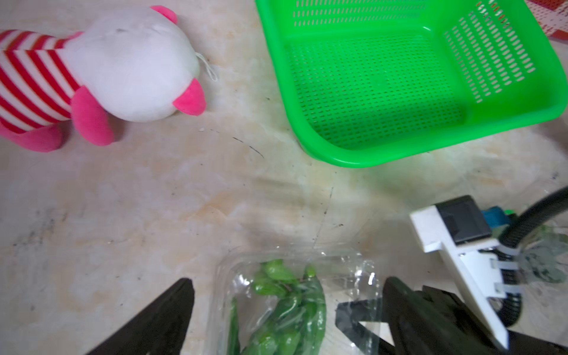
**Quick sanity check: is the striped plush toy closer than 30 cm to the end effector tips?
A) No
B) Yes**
B

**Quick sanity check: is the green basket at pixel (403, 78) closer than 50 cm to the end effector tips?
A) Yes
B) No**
A

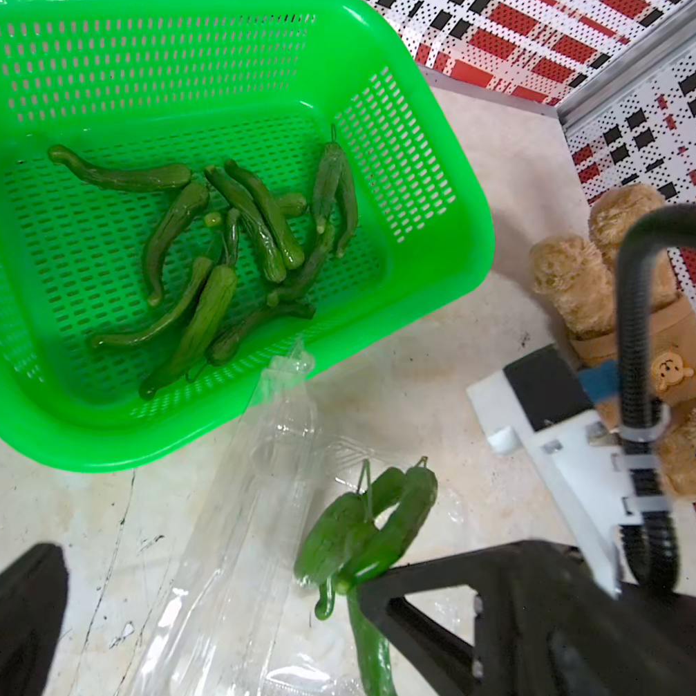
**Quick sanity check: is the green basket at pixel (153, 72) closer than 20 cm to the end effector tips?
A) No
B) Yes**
A

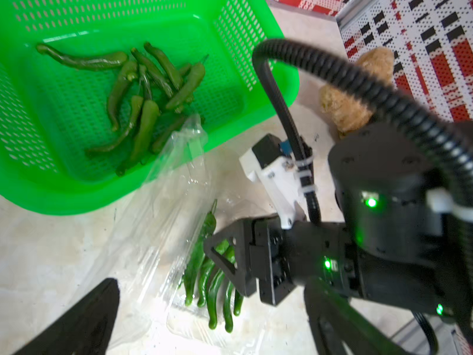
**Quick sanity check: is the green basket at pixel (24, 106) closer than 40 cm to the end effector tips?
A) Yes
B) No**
A

